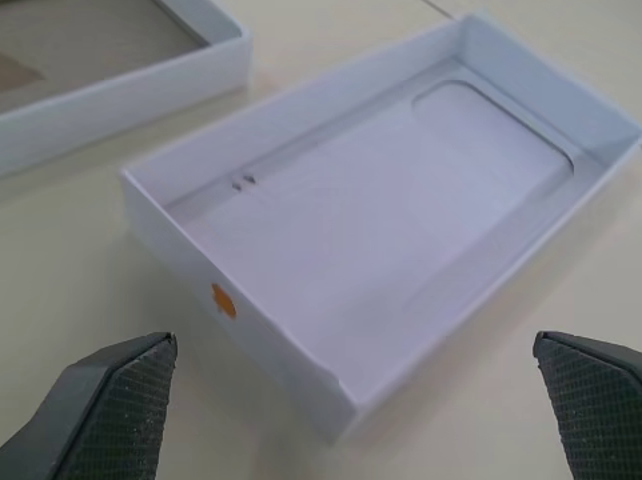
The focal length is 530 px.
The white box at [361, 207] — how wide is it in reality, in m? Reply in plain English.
Measured across, the white box at [361, 207] comes to 0.108 meters.

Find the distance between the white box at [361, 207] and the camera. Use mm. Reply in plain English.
The white box at [361, 207] sits 204 millimeters from the camera.

